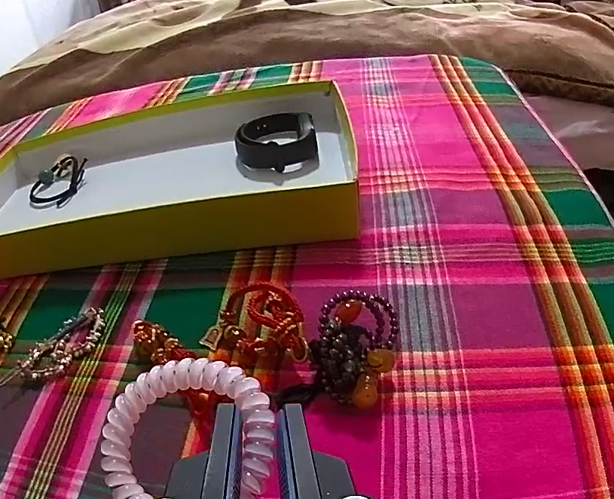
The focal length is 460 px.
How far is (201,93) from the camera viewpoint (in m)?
0.434

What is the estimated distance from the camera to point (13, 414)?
0.166 metres

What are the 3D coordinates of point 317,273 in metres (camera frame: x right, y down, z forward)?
(0.005, 0.011, 0.215)

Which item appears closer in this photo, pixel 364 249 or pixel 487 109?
pixel 364 249

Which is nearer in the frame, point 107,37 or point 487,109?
point 487,109

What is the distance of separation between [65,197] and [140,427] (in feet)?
0.693

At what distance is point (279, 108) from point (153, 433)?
25.1cm

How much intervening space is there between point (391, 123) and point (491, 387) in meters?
0.226

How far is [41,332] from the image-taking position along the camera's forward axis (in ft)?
0.672

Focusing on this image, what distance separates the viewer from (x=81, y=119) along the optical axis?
45.3 centimetres

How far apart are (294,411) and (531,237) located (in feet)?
0.556

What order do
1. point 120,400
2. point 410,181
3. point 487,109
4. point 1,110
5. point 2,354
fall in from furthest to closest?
point 1,110 > point 487,109 > point 410,181 > point 2,354 > point 120,400

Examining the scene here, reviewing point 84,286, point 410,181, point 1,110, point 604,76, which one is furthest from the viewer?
point 1,110

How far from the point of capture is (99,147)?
345 mm

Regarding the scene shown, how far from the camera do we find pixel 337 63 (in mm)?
455

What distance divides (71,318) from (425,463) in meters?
0.175

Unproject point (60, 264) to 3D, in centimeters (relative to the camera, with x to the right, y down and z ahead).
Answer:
(-13.8, 0.6, 23.5)

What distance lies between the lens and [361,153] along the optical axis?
0.985ft

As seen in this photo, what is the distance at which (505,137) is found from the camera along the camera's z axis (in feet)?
0.997

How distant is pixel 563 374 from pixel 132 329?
18.7 cm

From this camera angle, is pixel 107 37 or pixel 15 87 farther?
pixel 107 37

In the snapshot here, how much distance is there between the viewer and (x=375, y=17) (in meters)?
0.865

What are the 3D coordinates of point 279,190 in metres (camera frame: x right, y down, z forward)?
(-0.012, -0.027, 0.211)
